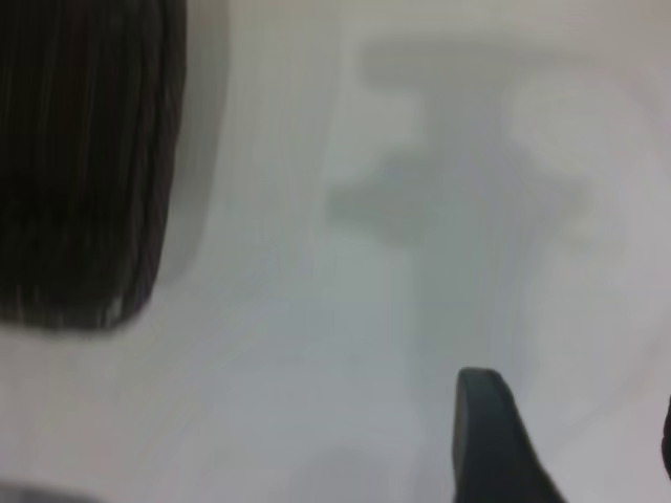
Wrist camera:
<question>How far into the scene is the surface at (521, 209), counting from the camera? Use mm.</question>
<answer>About 409 millimetres from the camera.</answer>
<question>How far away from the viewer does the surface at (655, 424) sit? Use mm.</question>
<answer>Estimated at 443 millimetres.</answer>
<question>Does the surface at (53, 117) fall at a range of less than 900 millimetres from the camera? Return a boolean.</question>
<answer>True</answer>
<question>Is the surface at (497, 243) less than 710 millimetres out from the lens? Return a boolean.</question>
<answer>True</answer>
